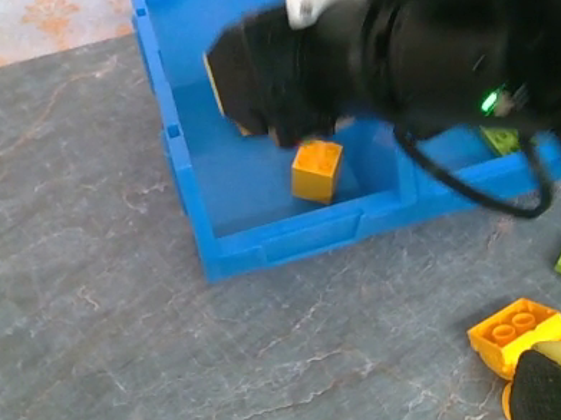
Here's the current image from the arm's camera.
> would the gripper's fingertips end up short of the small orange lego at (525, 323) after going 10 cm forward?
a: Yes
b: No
a
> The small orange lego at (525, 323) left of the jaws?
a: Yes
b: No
b
